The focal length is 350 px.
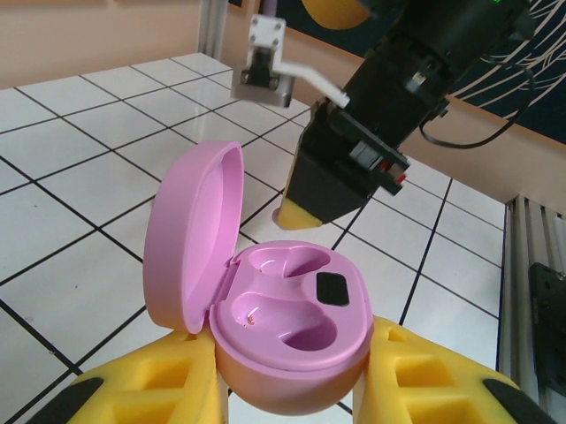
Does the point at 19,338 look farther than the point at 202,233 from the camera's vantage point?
Yes

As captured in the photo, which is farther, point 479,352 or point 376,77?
point 479,352

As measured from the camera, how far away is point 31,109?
466mm

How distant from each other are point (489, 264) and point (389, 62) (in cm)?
36.9

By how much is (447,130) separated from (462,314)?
1.324ft

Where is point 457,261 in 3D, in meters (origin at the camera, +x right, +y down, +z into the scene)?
(0.230, 0.062, 0.454)

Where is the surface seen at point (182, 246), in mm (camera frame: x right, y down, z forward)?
(-18, 6, 63)

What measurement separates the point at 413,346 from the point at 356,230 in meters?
0.384

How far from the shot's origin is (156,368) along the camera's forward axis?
0.069 metres

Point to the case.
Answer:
[292,340]

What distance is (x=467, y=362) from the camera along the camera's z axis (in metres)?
0.068

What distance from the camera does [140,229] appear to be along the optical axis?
36.1cm

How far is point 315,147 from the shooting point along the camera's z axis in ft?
0.761

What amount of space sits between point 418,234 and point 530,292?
15.3 cm

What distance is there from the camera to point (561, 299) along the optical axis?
43.0cm

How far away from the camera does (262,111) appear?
636 mm

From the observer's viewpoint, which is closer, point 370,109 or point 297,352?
point 297,352

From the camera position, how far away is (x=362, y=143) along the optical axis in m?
0.207
